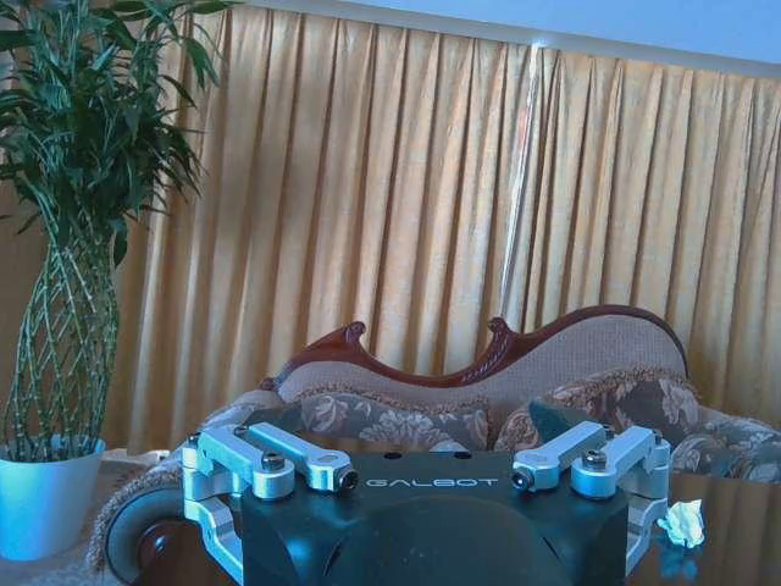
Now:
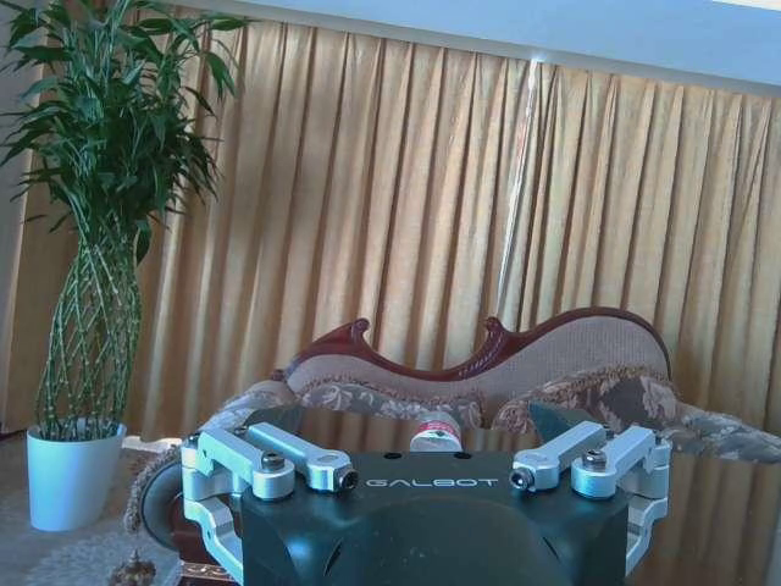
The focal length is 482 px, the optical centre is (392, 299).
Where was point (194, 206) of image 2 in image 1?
[177, 206]
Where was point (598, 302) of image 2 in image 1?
[606, 300]
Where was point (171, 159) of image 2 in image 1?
[148, 153]
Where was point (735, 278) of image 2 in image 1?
[749, 272]
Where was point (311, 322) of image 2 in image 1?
[305, 326]
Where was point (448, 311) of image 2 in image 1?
[449, 312]
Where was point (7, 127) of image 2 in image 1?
out of view
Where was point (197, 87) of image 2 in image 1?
[178, 78]
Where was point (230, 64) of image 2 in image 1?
[213, 53]
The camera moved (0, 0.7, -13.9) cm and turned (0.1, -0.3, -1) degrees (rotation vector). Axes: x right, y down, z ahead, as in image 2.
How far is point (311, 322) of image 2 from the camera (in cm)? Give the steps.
Same point in image 1: (305, 326)
Lens distortion: small
Corrected for the turn = (305, 326) rotated by (-0.1, 0.3, 1) degrees = (307, 325)
Shift in x = 307 - 311 = -4 px, too small to triangulate
Depth by eye: about 258.2 cm
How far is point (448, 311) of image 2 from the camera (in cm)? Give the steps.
Same point in image 1: (449, 312)
Lens distortion: small
Corrected for the turn = (449, 312) rotated by (-0.1, 0.3, 1) degrees = (451, 314)
Shift in x = 451 - 448 = 3 px, too small to triangulate
Depth by eye: about 259.2 cm
